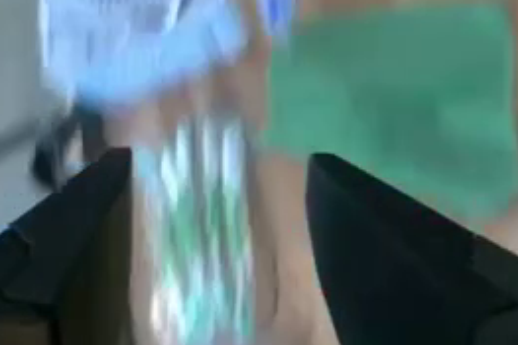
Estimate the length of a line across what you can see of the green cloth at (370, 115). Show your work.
Actual size ≈ 18.8 cm
Edge pixels: (269, 120), (515, 108)
Size in pixels = √((515 − 269)² + (120 − 108)²) = 246 px
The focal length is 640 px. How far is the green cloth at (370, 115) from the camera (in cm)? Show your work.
Distance = focal length × actual size ÷ size in pixels = 640 × 18.8 ÷ 246 = 48.9 cm
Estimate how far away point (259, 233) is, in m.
0.516
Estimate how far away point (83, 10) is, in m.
0.647
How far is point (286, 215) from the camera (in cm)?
51.4
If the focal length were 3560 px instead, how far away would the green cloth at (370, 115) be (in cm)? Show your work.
Distance = focal length × actual size ÷ size in pixels = 3560 × 18.8 ÷ 246 = 272.1 cm
